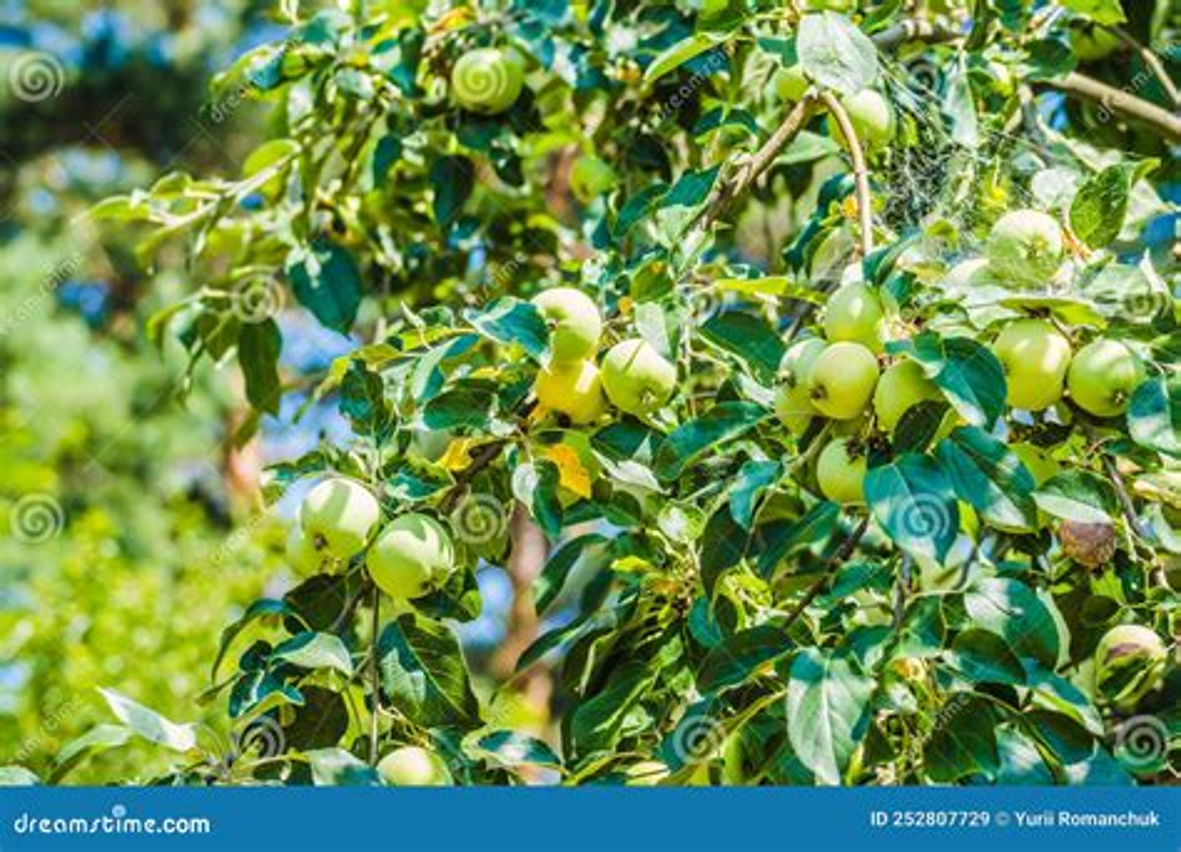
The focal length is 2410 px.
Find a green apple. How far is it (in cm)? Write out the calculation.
Position in the image: (798, 384)
Opposite edges: (791, 432), (806, 340)
Size in the image = √((806 - 791)² + (432 - 340)²) = 93 px
True size ≈ 5.3 cm
Depth = focal length · true size / size in the image = 2410 · 5.3 / 93 = 137.3 cm
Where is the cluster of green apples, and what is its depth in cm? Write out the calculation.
Position in the image: (365, 531)
Opposite edges: (300, 516), (454, 566)
Size in the image = √((454 - 300)² + (566 - 516)²) = 162 px
True size ≈ 9.7 cm
Depth = focal length · true size / size in the image = 2410 · 9.7 / 162 = 144.3 cm
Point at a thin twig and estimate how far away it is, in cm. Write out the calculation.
Position in the image: (855, 170)
Opposite edges: (830, 93), (873, 247)
Size in the image = √((873 - 830)² + (247 - 93)²) = 160 px
True size ≈ 9.5 cm
Depth = focal length · true size / size in the image = 2410 · 9.5 / 160 = 143.1 cm
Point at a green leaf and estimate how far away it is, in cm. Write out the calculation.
Position in the image: (825, 711)
Opposite edges: (825, 648), (828, 783)
Size in the image = √((828 - 825)² + (783 - 648)²) = 135 px
True size ≈ 7.0 cm
Depth = focal length · true size / size in the image = 2410 · 7.0 / 135 = 125.0 cm
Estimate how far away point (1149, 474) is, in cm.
148.8
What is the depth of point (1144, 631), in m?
1.458
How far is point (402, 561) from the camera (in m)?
1.425
